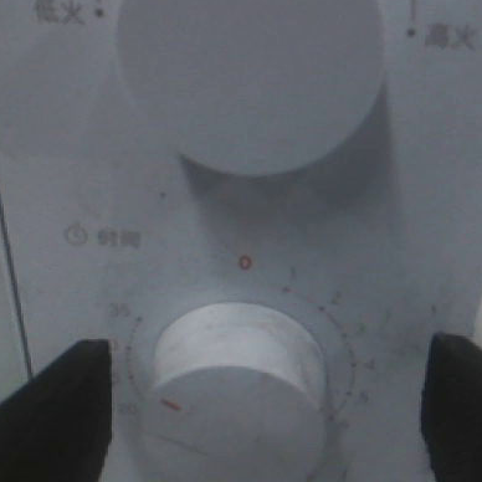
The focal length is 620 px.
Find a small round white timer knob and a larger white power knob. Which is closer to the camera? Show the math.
Small round white timer knob: pixel (236, 386), depth ≈ 11.4 cm
Larger white power knob: pixel (249, 51), depth ≈ 8.4 cm
Depths: 8.4 < 11.4
Closer to the camera: larger white power knob
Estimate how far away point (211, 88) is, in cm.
8.6
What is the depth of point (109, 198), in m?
0.113
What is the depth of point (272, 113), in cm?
8.8
